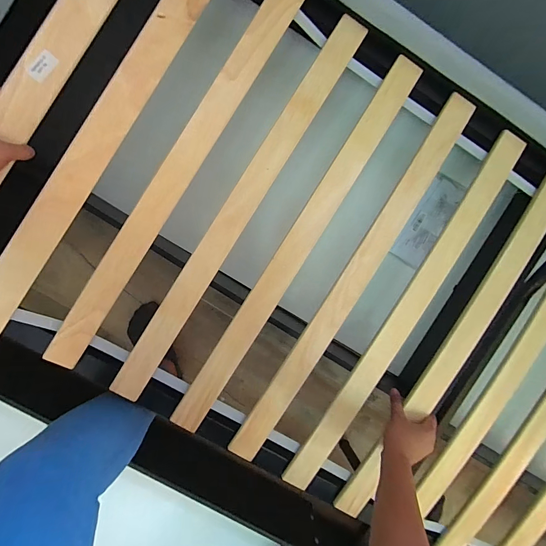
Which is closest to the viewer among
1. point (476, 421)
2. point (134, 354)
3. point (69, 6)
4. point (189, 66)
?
point (69, 6)

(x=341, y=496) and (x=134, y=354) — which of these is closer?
(x=134, y=354)

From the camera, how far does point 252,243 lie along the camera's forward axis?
0.790 meters

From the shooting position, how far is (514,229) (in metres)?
0.582

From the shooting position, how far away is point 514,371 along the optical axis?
0.597 m

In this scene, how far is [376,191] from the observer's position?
731 mm

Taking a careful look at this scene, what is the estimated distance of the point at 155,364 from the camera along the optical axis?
0.566 metres

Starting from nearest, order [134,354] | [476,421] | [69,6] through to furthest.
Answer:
[69,6] → [134,354] → [476,421]

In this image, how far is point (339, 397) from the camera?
0.598 m

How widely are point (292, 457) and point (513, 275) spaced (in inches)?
20.21

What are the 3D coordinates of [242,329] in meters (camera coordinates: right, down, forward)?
(-0.051, 0.094, 0.557)

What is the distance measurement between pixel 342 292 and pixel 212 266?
22.6 cm

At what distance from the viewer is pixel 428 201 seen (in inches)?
29.64

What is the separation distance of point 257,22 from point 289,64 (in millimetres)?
274

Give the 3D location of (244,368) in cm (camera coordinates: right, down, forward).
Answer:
(-7.4, 25.1, 87.8)

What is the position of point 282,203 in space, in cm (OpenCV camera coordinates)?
(2.2, -17.0, 77.4)

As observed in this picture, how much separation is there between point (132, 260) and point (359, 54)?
0.837 m

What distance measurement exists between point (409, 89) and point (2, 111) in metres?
0.600

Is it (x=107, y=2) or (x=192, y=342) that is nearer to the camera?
(x=107, y=2)

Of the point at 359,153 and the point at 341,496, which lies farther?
the point at 341,496

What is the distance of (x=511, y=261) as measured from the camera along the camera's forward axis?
56.4 cm

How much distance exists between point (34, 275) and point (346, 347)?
66.6 centimetres

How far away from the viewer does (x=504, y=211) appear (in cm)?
76.6
